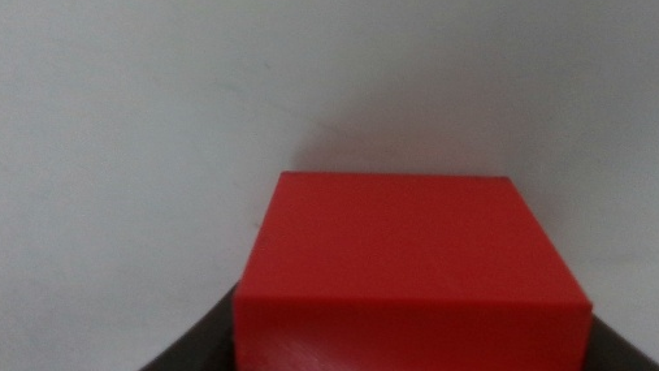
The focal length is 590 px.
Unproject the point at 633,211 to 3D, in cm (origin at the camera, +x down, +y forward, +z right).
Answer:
(0.6, 13.4, 7.0)

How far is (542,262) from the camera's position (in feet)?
0.316

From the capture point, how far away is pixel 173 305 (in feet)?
0.461

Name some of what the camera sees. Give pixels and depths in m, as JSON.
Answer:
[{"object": "red cube", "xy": [410, 284], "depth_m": 0.086}]

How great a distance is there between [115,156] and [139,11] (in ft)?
0.105

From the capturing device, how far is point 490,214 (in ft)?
0.368

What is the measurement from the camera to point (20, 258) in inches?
5.44

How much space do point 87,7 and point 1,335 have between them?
8.0cm

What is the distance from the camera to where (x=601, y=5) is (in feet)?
0.401

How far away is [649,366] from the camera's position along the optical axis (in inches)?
3.30

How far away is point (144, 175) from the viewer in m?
0.132

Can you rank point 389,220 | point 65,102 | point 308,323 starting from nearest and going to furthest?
1. point 308,323
2. point 389,220
3. point 65,102

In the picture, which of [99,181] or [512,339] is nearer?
[512,339]

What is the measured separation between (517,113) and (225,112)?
64 millimetres

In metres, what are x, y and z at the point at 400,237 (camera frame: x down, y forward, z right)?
(0.009, 0.100, 0.012)

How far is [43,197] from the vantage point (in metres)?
0.134

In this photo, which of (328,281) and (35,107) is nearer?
(328,281)
